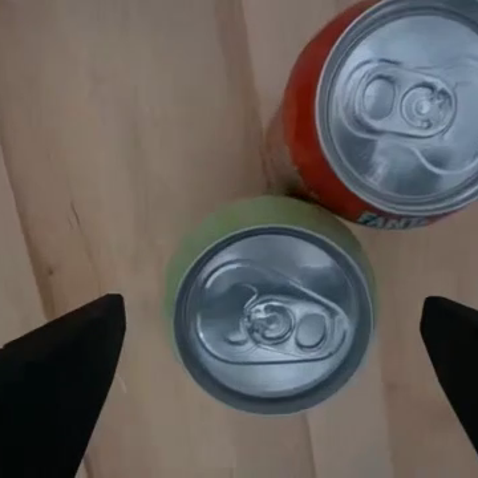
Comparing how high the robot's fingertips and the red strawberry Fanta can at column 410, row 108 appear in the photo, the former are lower.
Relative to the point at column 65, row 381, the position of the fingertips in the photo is higher.
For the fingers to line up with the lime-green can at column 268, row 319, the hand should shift 0.2 centimeters left.
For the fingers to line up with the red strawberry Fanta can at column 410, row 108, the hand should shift 3.3 centimeters right.
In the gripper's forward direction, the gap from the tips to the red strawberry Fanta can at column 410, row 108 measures 1.5 centimeters.
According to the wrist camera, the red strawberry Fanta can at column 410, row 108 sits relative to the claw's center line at 5.1 centimeters up.
